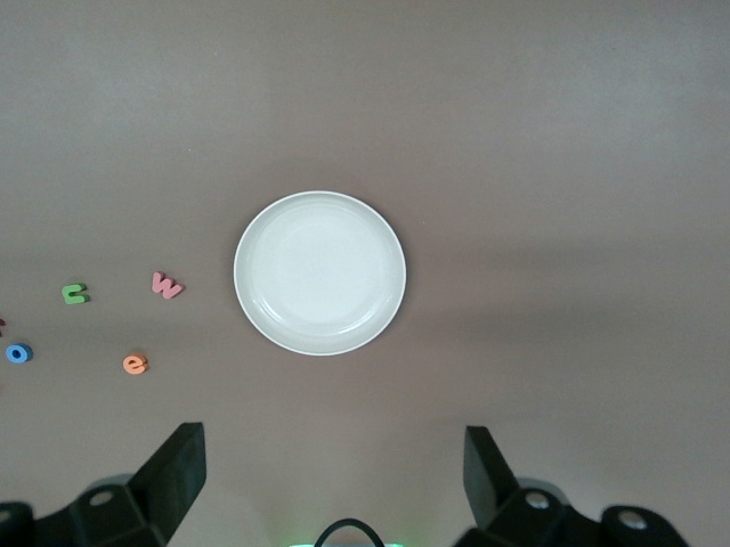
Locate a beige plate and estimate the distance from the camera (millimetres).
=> <321, 270>, 527 millimeters
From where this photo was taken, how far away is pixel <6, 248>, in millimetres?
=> 516
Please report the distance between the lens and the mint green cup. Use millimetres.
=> not in this picture
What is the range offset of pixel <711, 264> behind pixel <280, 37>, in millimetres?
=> 78
